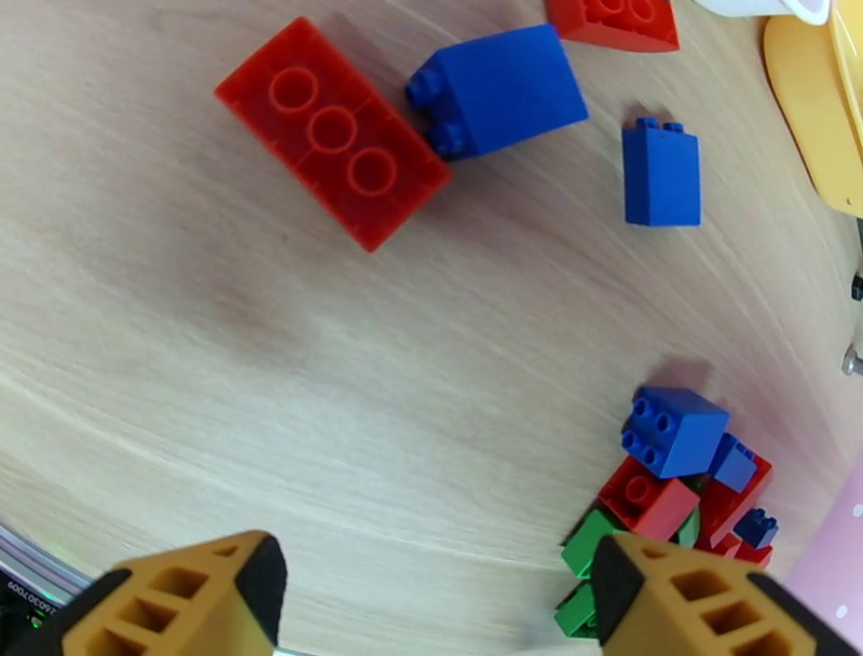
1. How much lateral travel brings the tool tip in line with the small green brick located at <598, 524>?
3.1 inches right.
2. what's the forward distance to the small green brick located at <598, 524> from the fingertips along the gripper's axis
3.0 inches.
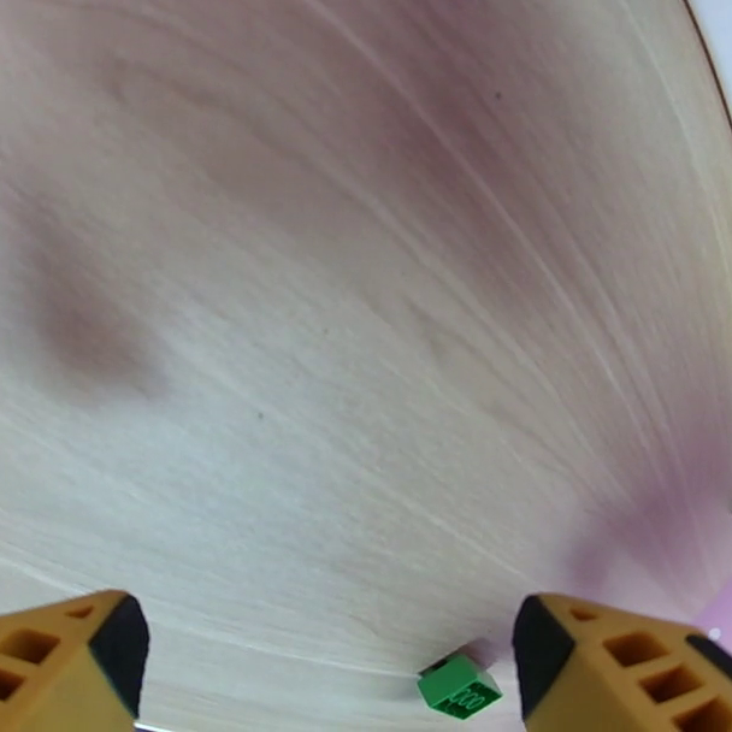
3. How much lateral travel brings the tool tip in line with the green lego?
2.7 inches right.
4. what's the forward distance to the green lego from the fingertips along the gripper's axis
2.5 inches.
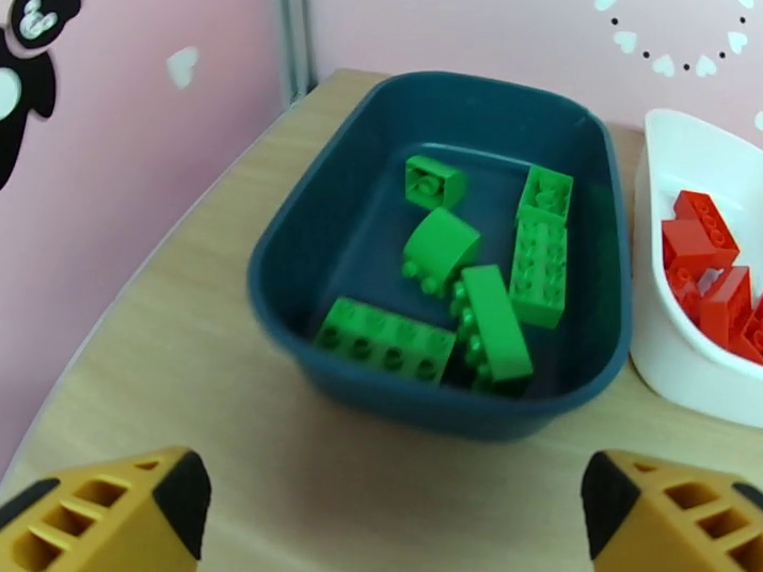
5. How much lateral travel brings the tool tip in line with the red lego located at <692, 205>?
8.7 inches right.
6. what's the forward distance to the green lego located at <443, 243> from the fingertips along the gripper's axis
6.3 inches.
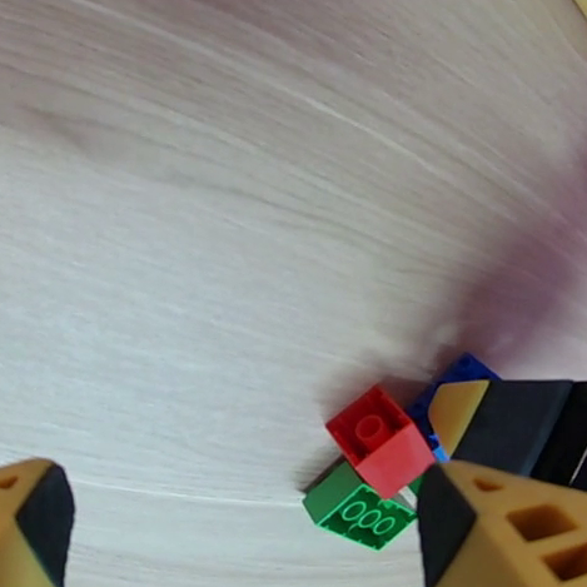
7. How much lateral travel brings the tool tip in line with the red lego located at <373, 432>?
2.3 inches right.
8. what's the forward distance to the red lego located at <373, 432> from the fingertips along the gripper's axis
3.7 inches.
